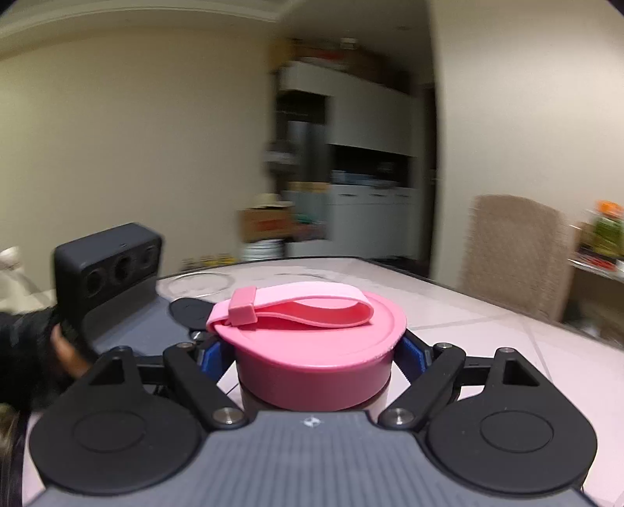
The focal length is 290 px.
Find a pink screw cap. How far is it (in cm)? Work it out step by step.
Pixel: (316, 351)
Edges: (233, 346), (395, 346)
Size in the image = 395 - 233 = 162 px
Actual size ≈ 6.7 cm
Depth = focal length * actual size / size in the image = 290 * 6.7 / 162 = 12.0 cm
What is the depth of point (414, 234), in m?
3.168
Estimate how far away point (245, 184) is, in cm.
239.9
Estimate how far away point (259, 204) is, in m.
2.403
